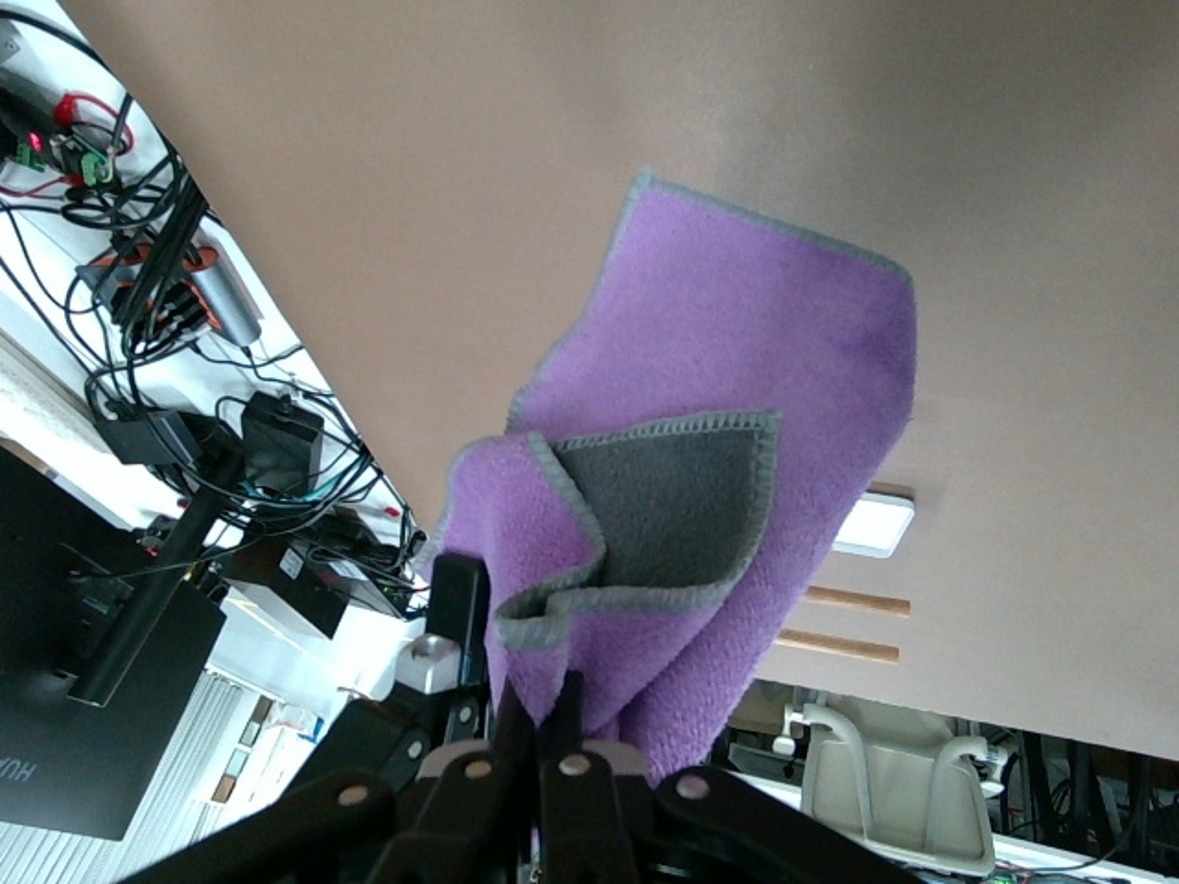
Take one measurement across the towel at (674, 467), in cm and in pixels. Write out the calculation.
True span ≈ 9.5 cm
Opposite edges: (531, 381), (822, 557)
Span in pixels = √((822 - 531)² + (557 - 381)²) = 340 px
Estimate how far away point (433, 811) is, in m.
0.105
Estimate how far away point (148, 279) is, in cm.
54.4
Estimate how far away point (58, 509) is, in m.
0.785
